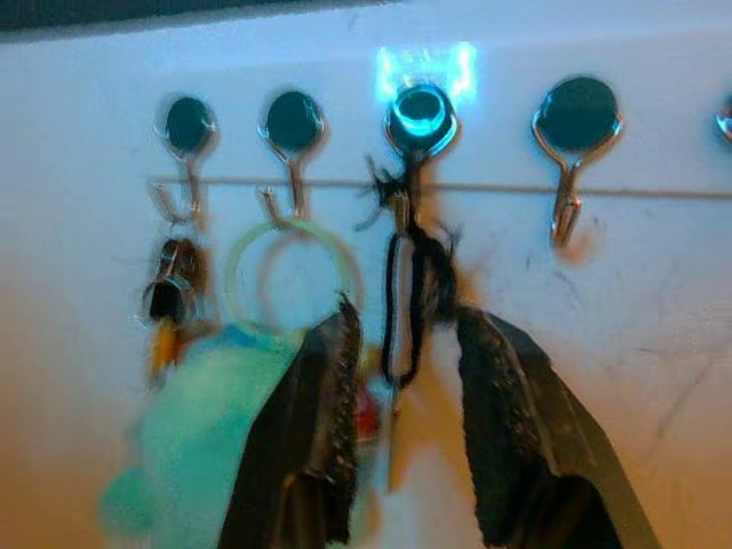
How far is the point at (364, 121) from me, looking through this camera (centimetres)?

15.6 centimetres

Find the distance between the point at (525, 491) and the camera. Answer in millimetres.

72 millimetres

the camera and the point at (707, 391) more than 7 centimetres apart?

yes

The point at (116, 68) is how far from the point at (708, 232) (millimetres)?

224 millimetres

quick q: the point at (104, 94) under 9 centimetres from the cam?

no

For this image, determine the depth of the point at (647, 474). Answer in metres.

0.137 metres

